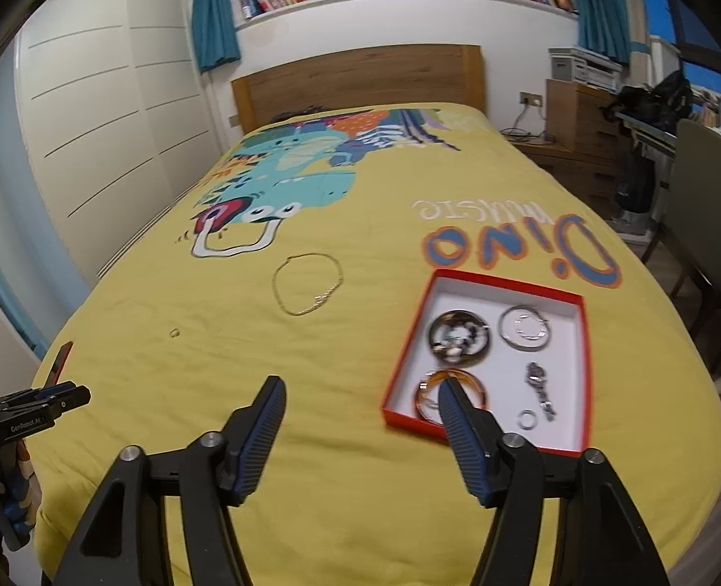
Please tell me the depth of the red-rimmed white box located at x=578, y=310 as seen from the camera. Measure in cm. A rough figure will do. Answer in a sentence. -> The camera is 30 cm from the red-rimmed white box located at x=578, y=310.
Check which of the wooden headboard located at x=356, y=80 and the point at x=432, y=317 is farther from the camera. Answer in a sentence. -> The wooden headboard located at x=356, y=80 is more distant.
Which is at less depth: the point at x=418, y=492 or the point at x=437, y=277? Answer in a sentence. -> The nearer one is the point at x=418, y=492.
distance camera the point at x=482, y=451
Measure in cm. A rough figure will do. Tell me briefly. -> About 7 cm from the camera.
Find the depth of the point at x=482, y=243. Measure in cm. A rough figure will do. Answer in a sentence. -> The point at x=482, y=243 sits about 45 cm away.
